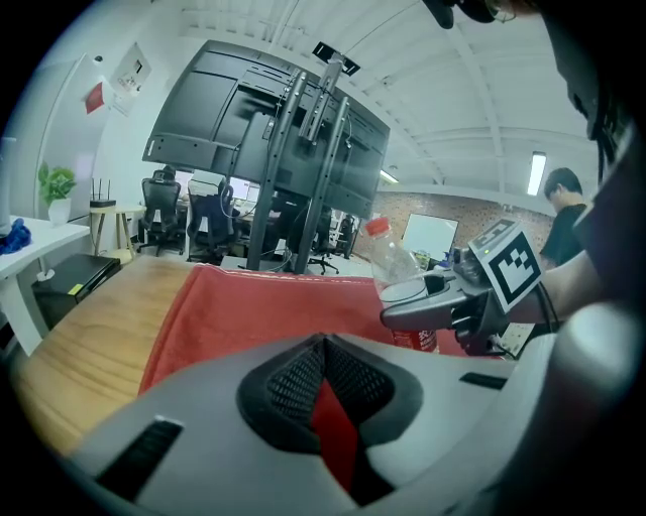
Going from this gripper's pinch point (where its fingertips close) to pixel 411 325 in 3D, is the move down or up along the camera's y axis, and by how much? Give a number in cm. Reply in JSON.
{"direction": "down", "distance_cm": 2.5}

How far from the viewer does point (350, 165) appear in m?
0.785

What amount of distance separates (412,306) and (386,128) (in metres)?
1.240

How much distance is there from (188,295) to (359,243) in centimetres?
565.6

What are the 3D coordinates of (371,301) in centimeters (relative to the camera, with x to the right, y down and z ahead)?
(14.5, 13.4, 42.1)

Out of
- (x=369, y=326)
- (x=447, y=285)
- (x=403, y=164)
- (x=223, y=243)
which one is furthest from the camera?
(x=403, y=164)

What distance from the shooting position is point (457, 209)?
3.045m

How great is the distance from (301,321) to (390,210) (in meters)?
5.404

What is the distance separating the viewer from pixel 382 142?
85.5 cm

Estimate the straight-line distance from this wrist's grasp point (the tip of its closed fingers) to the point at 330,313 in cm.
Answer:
21.8

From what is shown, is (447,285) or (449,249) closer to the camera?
(447,285)

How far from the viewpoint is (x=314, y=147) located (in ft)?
2.088

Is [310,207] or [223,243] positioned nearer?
[310,207]

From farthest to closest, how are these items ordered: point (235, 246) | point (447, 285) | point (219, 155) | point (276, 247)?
point (235, 246)
point (276, 247)
point (219, 155)
point (447, 285)

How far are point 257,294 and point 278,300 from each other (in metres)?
0.045

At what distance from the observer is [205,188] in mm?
1264

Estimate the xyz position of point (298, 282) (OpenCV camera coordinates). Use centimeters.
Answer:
(-6.5, 7.4, 41.1)

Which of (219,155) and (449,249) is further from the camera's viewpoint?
(449,249)

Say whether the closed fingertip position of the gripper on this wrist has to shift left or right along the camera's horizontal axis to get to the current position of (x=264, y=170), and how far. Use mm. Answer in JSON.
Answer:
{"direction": "left", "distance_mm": 218}

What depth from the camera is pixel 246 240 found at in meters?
2.456

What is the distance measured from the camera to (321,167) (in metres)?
0.600

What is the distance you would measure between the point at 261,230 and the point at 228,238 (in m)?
1.498

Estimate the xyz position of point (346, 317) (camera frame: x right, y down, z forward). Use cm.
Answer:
(5.4, 13.6, 31.7)

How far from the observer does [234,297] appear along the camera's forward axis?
0.268 m

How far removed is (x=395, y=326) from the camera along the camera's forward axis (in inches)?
6.22

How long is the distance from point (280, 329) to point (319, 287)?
0.660ft

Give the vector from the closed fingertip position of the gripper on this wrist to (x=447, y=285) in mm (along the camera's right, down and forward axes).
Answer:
(152, -15, 50)
